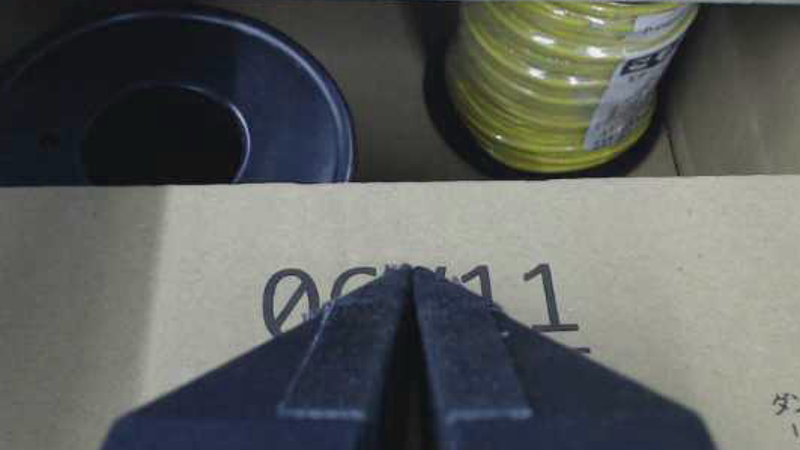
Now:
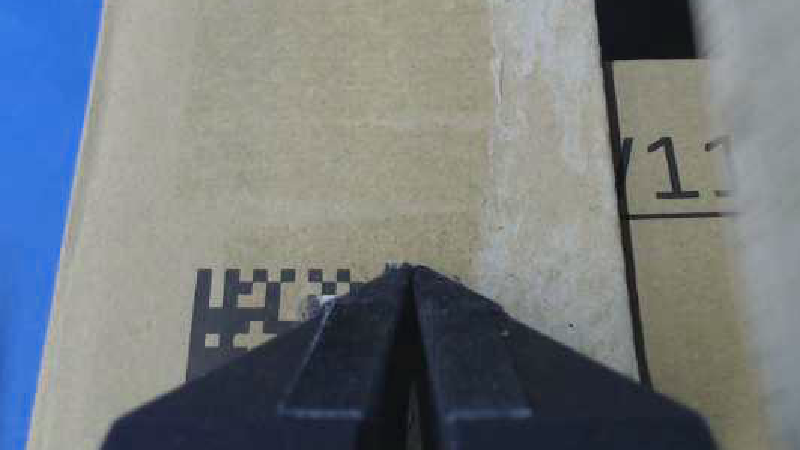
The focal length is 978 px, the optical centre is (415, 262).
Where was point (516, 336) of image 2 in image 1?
on the gripper
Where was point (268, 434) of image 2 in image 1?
on the gripper
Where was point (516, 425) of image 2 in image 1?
on the gripper
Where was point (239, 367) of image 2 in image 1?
on the gripper
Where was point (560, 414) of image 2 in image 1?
on the gripper
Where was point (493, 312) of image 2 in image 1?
on the gripper
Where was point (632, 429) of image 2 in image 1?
on the gripper
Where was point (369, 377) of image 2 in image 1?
on the gripper
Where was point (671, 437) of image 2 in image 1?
on the gripper
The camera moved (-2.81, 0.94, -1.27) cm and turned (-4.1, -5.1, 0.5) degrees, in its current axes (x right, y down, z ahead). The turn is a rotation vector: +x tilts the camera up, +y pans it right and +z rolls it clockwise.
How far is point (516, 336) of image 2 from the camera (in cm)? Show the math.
In image 1: it moves with the camera, so can't triangulate
Depth ≈ 12.2 cm
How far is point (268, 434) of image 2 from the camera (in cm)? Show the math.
In image 1: it moves with the camera, so can't triangulate
Depth ≈ 9.3 cm
